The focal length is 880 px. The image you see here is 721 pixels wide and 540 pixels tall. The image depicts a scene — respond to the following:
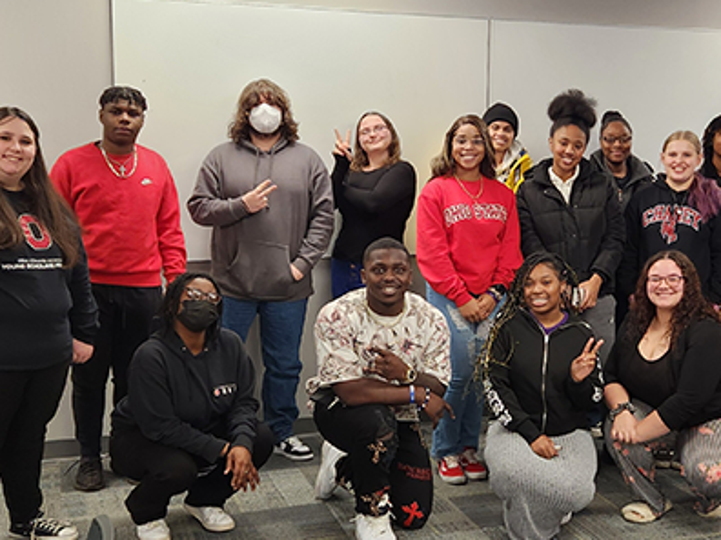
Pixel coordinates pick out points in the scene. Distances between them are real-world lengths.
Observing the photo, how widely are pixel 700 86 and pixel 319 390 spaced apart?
3069mm

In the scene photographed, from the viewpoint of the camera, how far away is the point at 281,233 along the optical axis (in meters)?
3.96

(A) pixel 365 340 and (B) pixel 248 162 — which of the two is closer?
(A) pixel 365 340

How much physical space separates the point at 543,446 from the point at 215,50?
241cm

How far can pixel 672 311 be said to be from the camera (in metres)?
3.32

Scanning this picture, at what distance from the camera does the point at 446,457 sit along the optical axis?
3759mm

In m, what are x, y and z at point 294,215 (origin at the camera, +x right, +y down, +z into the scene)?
(-0.30, -0.25, 4.00)

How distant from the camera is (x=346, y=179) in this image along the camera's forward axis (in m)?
4.13

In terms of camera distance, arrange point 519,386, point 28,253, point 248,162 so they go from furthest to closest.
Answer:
point 248,162 → point 519,386 → point 28,253

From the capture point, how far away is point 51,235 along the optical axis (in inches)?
112

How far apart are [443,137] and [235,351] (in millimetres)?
1893

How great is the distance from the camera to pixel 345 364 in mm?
3075

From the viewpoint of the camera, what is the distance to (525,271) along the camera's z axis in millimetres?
3320

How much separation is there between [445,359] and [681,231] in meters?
1.25

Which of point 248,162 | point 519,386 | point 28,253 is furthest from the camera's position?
point 248,162

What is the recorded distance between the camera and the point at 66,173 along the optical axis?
359 cm

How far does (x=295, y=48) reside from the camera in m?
4.30

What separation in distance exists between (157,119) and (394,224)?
1.21 m

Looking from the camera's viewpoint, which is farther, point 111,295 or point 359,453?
point 111,295

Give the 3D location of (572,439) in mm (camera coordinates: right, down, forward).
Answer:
(788, 630, 3204)

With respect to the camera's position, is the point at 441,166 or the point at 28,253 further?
the point at 441,166

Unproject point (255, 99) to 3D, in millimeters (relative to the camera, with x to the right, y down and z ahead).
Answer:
(-463, -762, 3944)

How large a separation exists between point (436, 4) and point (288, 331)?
1.84m
